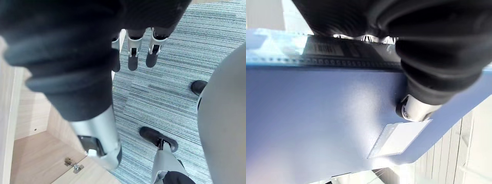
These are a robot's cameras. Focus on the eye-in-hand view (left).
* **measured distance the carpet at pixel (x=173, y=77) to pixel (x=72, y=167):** 673 millimetres
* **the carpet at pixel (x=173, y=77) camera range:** 562 millimetres
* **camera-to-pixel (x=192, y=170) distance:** 543 millimetres
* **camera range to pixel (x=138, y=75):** 630 millimetres
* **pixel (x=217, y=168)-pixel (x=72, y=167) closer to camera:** pixel (x=217, y=168)
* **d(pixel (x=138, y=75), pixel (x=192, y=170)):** 529 millimetres
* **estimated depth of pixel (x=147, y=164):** 627 millimetres
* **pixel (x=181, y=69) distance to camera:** 547 millimetres
